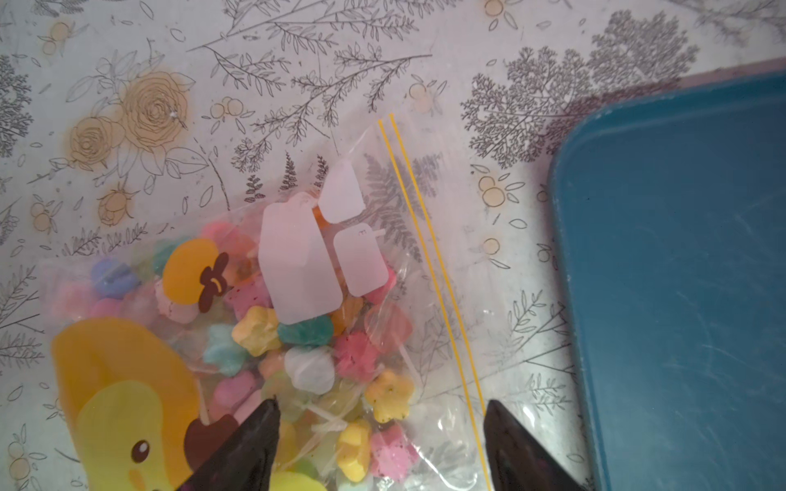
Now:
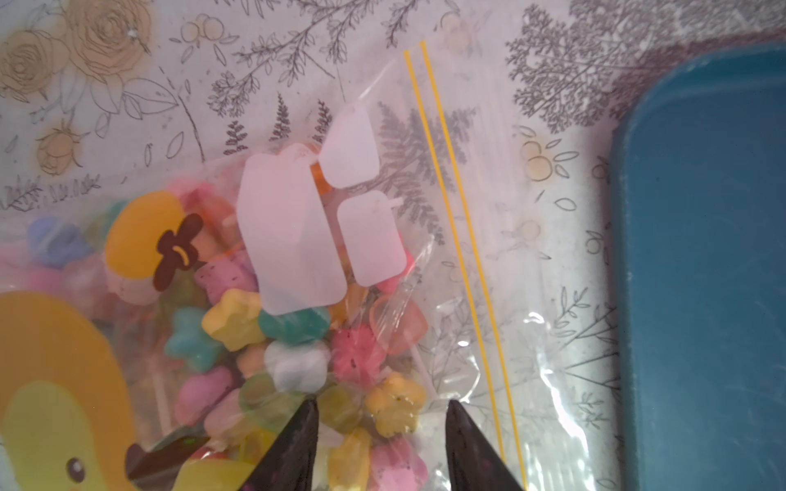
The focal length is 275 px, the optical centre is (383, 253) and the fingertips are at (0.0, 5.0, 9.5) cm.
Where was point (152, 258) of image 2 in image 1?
[197, 288]
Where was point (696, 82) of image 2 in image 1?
[610, 124]
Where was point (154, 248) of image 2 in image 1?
[198, 280]
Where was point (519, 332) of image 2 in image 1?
[488, 330]
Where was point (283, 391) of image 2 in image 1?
[301, 389]
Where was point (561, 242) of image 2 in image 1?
[517, 254]
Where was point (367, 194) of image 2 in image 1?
[356, 226]
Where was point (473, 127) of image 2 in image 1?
[438, 168]
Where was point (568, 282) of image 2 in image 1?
[526, 287]
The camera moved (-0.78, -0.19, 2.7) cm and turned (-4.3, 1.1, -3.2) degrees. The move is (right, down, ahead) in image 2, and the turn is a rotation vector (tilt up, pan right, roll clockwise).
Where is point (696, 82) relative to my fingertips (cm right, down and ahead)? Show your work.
Match in image 1: (610, 124)
Lens distortion: small
Corrected for the turn = (610, 124) rotated by (4.3, -1.1, 3.2) degrees = (617, 113)
Disparity in x = 617 − 696 = -79 px
Pixels from centre = 617 − 383 = 234 px
Depth = (focal length × move right − pixels from centre × move ahead) ÷ disparity = (275 × (-0.78) − 234 × 2.7) ÷ (-79) = (-214.5 − 631.8) ÷ (-79) = -846.3 ÷ (-79) = 10.7 cm
Right of the camera ≈ 12.2 cm
Down from the camera ≈ -6.3 cm
From the fingertips = (right, down, depth) − fingertips = (12.2, -6.3, 10.7) − (0.0, 5.0, 9.5) = (12.2, -11.3, 1.2) cm
Between the fingers? no
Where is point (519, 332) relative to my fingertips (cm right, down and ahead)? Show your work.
Match in image 1: (488, 330)
Lens distortion: small
Corrected for the turn = (488, 330) rotated by (4.3, -1.1, 3.2) degrees = (476, 313)
Disparity in x = 476 − 519 = -43 px
Pixels from centre = 476 − 383 = 93 px
Depth = (focal length × move right − pixels from centre × move ahead) ÷ disparity = (275 × (-0.78) − 93 × 2.7) ÷ (-43) = (-214.5 − 251.1) ÷ (-43) = -465.6 ÷ (-43) = 10.8 cm
Right of the camera ≈ 5.3 cm
Down from the camera ≈ 2.9 cm
From the fingertips = (right, down, depth) − fingertips = (5.3, 2.9, 10.8) − (0.0, 5.0, 9.5) = (5.3, -2.1, 1.3) cm
Between the fingers? no
